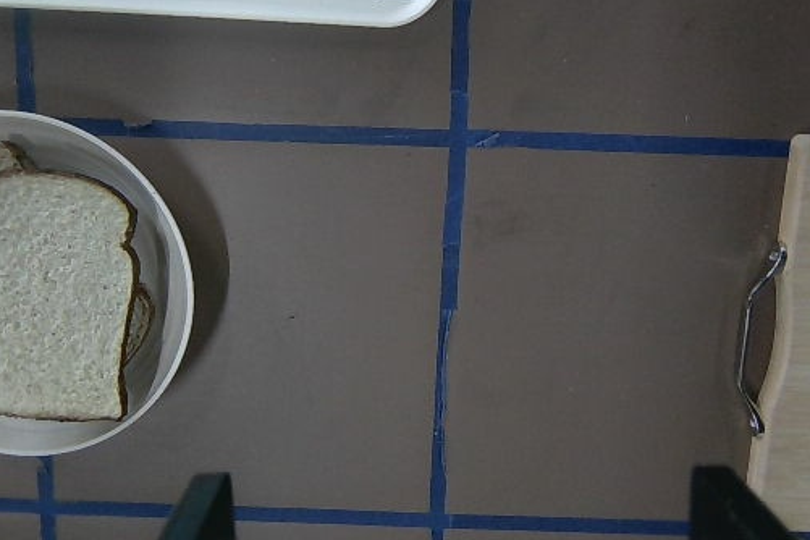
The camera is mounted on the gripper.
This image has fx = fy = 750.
Prompt: Exercise: find the lateral displacement from the fingertips to the bread at (x=36, y=265). Give it in centimeters. Roughly is fine. Write numbers in words.
Response: Twenty-one centimetres to the left.

Prompt: Looking down the gripper's axis, how far ahead of the tips is the bread at (x=36, y=265) (centimeters)? Roughly is fine. Write numbers in words.
Response: Twenty-four centimetres.

